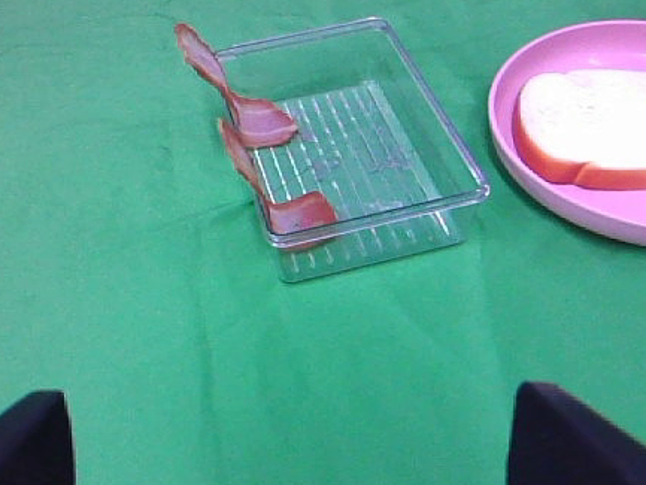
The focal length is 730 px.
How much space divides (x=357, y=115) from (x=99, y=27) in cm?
25.1

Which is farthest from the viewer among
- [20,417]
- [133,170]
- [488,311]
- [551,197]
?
[133,170]

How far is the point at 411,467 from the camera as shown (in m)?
0.371

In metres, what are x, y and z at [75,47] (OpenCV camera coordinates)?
(-0.208, -0.164, 0.613)

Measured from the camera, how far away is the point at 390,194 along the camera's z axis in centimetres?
49.2

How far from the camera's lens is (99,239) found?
18.62 inches

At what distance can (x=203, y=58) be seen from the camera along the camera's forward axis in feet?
1.532

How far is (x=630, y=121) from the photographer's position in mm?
495

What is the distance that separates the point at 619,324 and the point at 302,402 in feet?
0.607

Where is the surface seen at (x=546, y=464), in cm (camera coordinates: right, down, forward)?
(3.2, 3.2, 10.7)

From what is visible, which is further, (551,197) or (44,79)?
(44,79)

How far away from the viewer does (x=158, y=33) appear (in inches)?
24.54

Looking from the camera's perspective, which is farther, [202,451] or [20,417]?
[202,451]

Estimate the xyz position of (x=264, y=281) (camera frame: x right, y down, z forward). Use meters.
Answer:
(-0.036, 0.024, 0.448)

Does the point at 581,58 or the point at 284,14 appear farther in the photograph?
the point at 284,14

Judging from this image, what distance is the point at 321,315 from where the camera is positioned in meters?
0.432

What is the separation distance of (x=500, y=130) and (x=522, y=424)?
0.414 meters

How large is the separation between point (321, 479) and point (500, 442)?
9.3 centimetres

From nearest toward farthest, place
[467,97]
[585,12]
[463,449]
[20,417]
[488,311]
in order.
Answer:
[20,417], [463,449], [488,311], [467,97], [585,12]

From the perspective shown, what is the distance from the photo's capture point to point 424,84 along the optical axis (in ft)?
1.612

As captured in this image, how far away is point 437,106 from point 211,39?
0.766 ft

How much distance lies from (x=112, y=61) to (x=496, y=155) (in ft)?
1.035

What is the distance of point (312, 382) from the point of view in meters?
0.403
